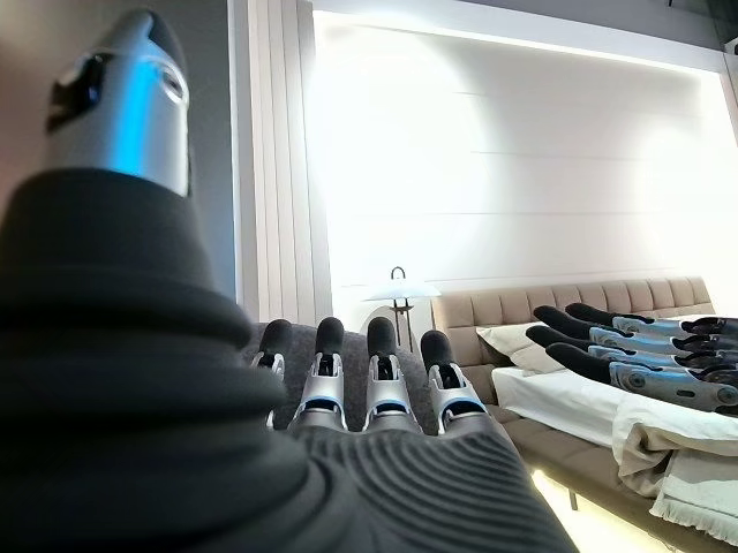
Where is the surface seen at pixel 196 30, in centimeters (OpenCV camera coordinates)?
(-45.0, -69.6, 115.4)

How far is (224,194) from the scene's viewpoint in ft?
3.420

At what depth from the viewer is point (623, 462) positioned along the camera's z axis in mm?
990

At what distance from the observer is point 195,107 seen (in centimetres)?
109.5

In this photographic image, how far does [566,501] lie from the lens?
3.982 ft

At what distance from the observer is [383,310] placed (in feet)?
6.449

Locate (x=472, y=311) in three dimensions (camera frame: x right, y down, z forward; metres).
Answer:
(0.754, 0.337, 2.071)

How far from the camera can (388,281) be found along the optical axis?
2.044 m

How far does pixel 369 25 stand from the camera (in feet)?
8.103

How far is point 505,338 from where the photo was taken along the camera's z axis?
1.961m

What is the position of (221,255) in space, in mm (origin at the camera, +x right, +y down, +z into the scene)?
(-327, 6, 991)

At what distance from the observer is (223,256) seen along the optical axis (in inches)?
39.02
